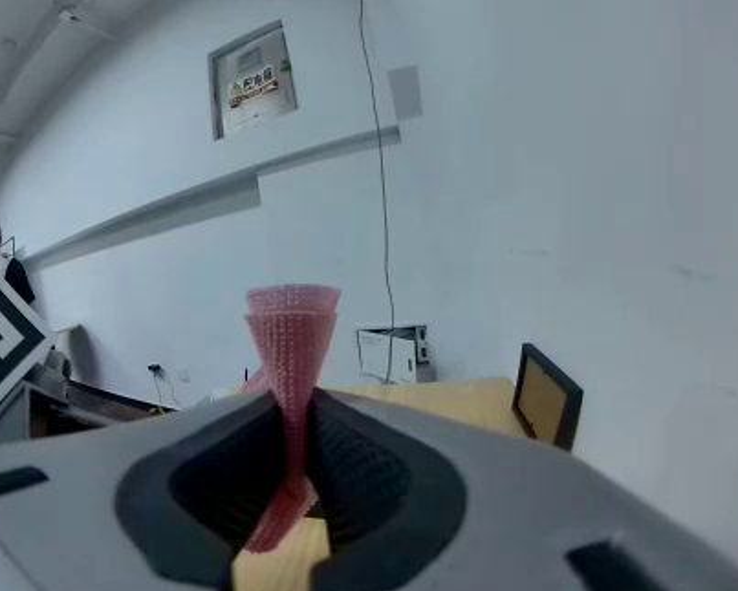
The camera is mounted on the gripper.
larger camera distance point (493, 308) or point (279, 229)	Point (279, 229)
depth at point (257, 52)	1.00 meters
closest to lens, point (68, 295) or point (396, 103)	Point (396, 103)
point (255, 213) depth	1.27 meters
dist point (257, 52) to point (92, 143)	1.50 meters
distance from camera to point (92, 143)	1.17 meters
